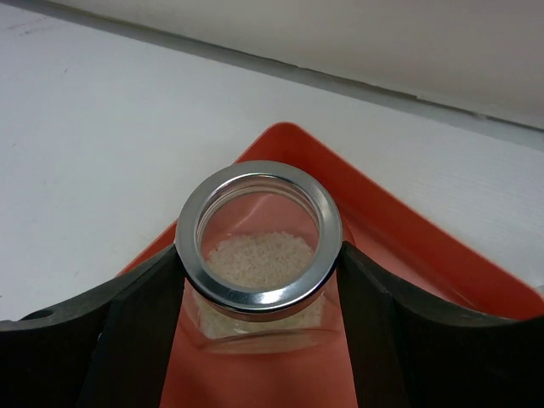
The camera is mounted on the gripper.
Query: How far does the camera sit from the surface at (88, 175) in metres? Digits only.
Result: 0.299
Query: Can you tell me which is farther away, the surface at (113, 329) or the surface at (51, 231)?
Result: surface at (51, 231)
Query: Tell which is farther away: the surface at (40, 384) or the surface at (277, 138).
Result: surface at (277, 138)
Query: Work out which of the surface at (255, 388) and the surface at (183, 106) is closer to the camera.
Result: surface at (255, 388)
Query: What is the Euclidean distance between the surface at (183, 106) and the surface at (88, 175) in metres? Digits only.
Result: 0.105
